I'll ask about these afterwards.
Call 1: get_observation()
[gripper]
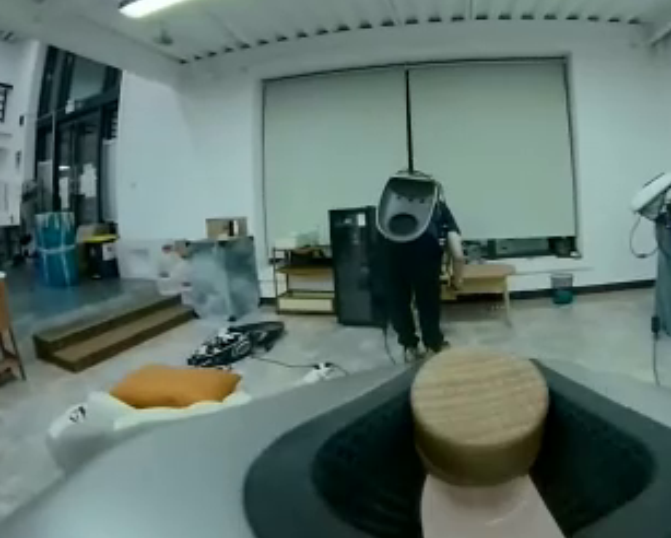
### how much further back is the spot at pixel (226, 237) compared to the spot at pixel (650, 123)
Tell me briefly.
6.0 ft behind.

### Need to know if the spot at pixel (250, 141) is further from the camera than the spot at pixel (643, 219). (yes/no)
yes

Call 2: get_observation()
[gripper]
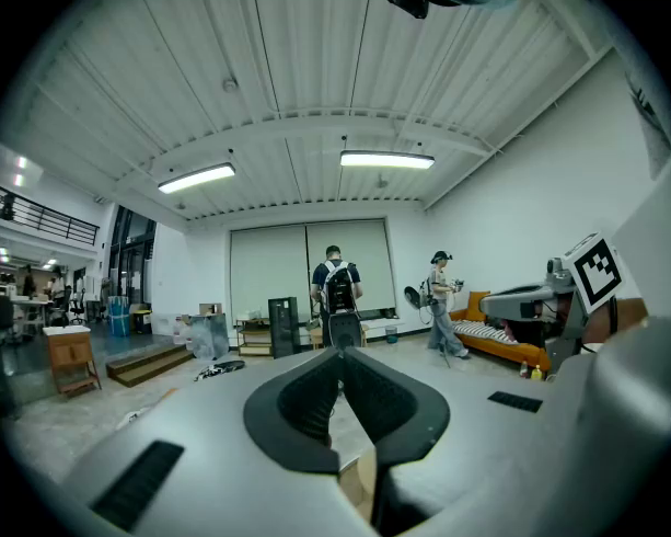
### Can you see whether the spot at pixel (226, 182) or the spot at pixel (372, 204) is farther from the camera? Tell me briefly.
Looks like the spot at pixel (372, 204).

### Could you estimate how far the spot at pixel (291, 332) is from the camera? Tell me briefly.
8.4 ft from the camera.

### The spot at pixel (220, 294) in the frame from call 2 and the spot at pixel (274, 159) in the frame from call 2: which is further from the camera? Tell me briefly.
The spot at pixel (220, 294) in the frame from call 2 is deeper.

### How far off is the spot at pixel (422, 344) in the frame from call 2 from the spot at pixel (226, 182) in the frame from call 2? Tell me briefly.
~14.5 ft

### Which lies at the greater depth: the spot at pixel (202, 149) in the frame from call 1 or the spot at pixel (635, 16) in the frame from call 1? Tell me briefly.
The spot at pixel (202, 149) in the frame from call 1, I'd say.

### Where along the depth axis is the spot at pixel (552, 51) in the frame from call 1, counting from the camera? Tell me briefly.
It's about 7.9 ft away.

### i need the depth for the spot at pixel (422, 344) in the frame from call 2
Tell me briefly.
Looks like 8.6 ft.

